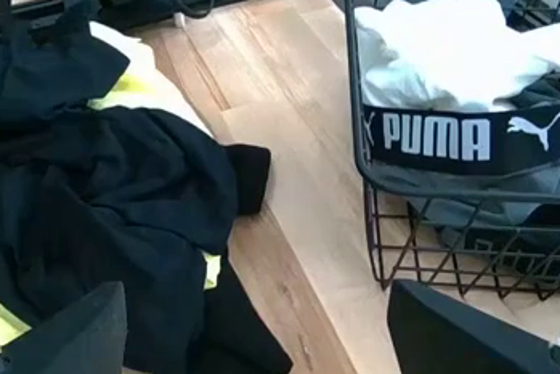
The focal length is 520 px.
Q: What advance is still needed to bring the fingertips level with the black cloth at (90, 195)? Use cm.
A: The black cloth at (90, 195) lies ahead of the gripper tips, along the gripper axis, by 22.1 cm.
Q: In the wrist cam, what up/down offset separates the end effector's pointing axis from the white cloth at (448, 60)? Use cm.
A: The up/down move of the end effector in its own frame that lines it up with the white cloth at (448, 60) is 3.0 cm up.
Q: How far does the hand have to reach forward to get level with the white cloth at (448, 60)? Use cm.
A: Along the gripper's pointing direction, the white cloth at (448, 60) lies ahead of the fingertips by 24.0 cm.
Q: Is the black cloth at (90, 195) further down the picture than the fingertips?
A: No.
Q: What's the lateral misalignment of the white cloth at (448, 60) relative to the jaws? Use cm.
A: To line the gripper up with the white cloth at (448, 60), it needs to move 13.4 cm right.
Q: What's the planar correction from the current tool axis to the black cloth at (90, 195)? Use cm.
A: To center the black cloth at (90, 195) on the tool axis, the gripper moves 9.2 cm left and 5.3 cm down.
